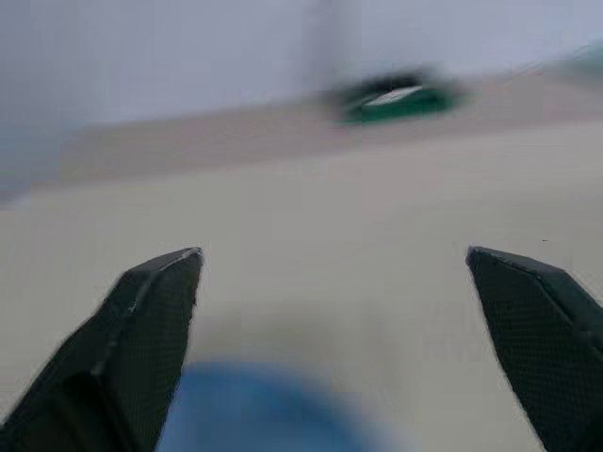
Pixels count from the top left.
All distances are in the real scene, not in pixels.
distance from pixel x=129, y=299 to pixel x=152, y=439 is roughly 2.7 cm
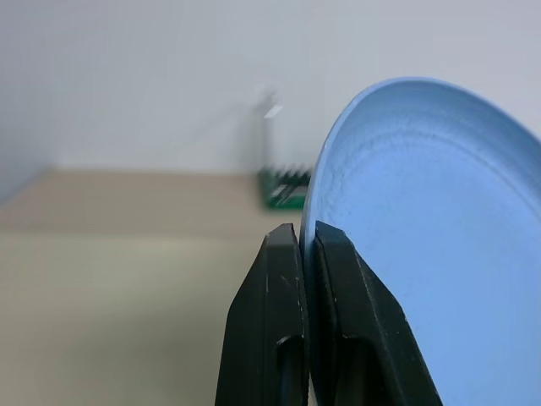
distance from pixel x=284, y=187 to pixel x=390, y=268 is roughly 39.7 cm
